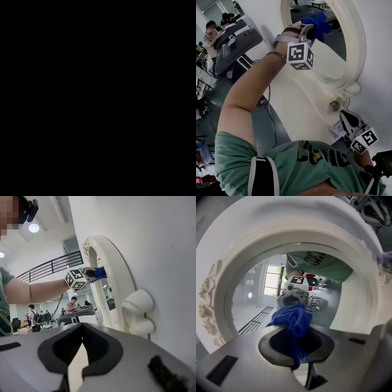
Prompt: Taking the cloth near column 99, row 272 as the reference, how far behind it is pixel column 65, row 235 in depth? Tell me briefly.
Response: About 2.43 m further away.

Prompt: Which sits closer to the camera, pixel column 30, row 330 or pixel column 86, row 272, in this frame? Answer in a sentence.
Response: Pixel column 86, row 272 is nearer.

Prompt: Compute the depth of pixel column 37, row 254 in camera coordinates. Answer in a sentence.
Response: The camera is 2.66 m from pixel column 37, row 254.

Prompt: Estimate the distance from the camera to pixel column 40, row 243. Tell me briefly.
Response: 2.59 m from the camera.

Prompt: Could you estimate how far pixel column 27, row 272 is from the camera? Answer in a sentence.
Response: It's roughly 2.63 m from the lens.

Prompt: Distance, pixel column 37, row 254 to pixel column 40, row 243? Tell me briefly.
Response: ~0.72 m

